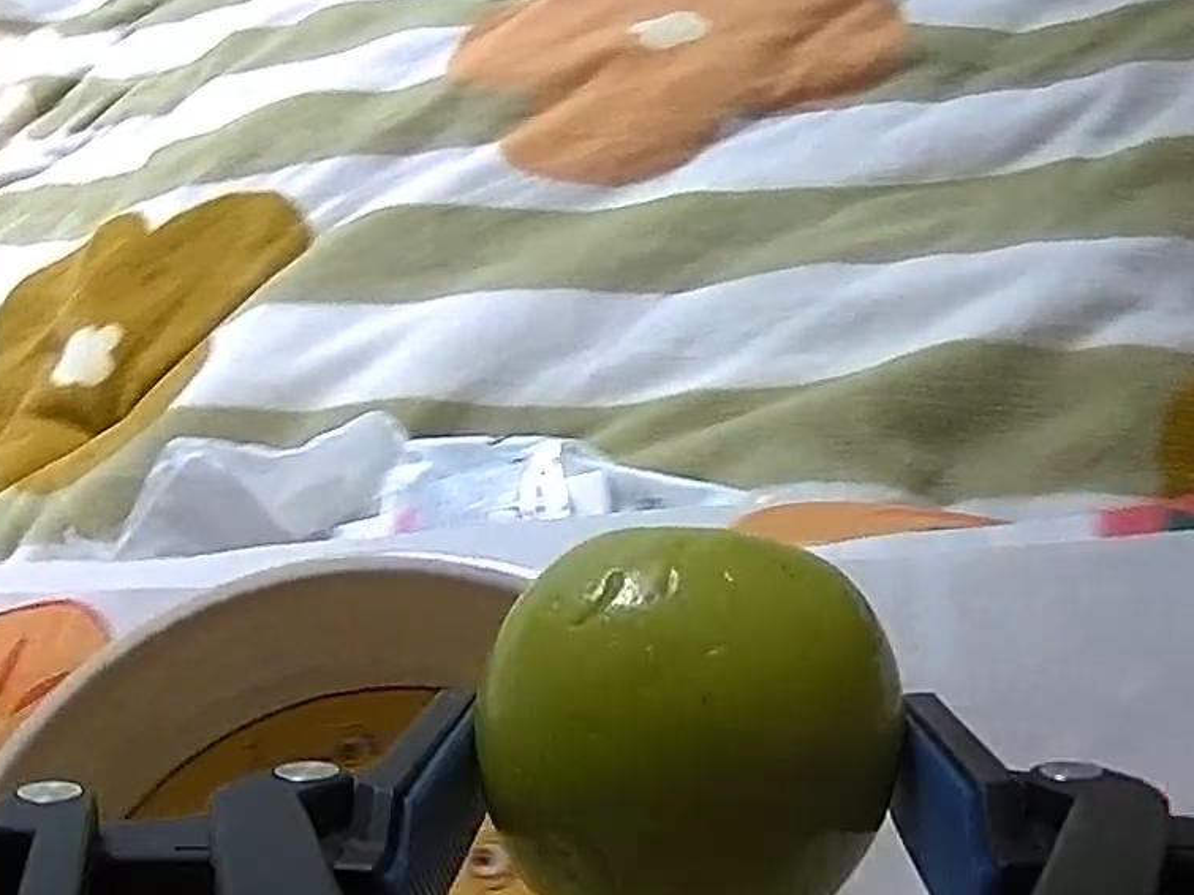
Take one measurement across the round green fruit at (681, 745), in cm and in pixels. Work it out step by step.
Real size ~ 4.4 cm
Endpoints: (478, 745), (899, 745)
Size in pixels = 899 - 478 = 421 px
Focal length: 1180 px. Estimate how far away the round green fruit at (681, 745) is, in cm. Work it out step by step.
Depth = focal length * real size / size in pixels = 1180 * 4.4 / 421 = 12.3 cm
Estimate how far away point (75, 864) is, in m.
0.076
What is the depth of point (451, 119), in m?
0.686
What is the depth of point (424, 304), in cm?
59.1
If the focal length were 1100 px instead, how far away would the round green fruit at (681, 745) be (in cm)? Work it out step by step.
Depth = focal length * real size / size in pixels = 1100 * 4.4 / 421 = 11.5 cm
